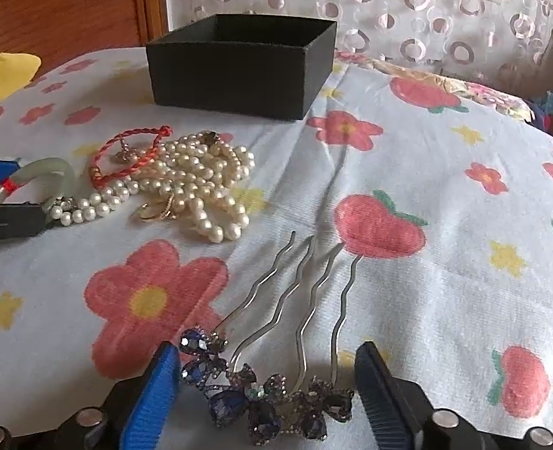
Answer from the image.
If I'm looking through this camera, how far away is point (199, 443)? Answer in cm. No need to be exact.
10 centimeters
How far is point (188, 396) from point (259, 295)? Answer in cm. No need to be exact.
5 centimeters
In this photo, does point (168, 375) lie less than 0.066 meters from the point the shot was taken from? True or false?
false
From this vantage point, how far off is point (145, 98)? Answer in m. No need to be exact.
0.29 meters
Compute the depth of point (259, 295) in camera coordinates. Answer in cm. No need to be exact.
14 centimeters
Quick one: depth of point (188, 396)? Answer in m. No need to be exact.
0.11 meters
